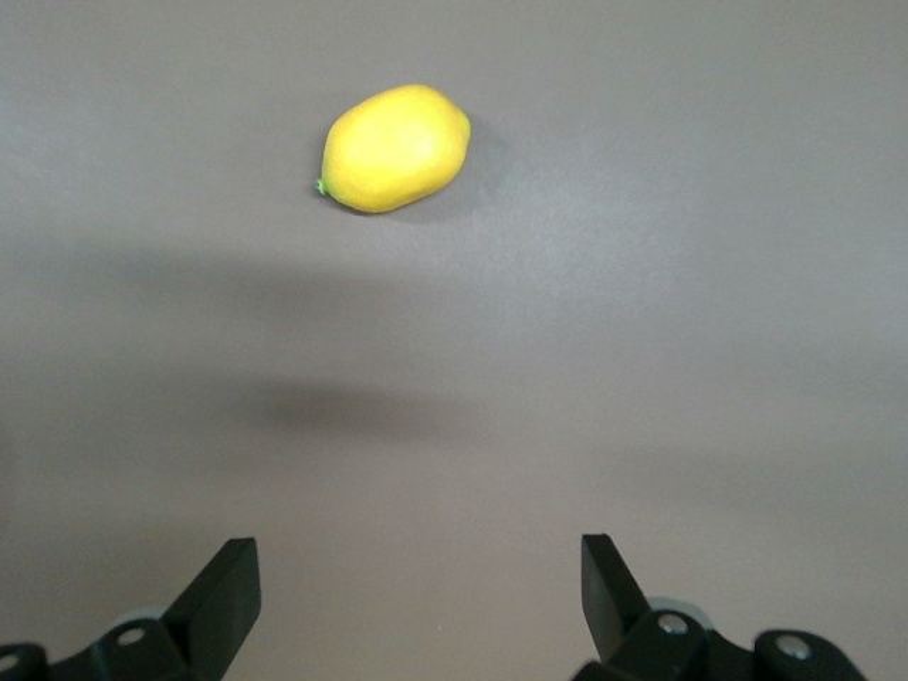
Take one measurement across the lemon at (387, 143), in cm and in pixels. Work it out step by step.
True size ~ 5.4 cm
Endpoints: (366, 100), (415, 199)
Size in the image = sqrt((415 - 366)**2 + (199 - 100)**2) = 110 px
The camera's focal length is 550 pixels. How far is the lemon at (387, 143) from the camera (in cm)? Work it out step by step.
Distance from the camera = focal length * true size / size in the image = 550 * 5.4 / 110 = 27.0 cm
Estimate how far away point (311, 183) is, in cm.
32.8
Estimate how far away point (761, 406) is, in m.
0.369
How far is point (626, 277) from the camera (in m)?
0.349
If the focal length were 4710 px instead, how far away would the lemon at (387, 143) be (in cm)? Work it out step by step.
Distance from the camera = focal length * true size / size in the image = 4710 * 5.4 / 110 = 231.2 cm
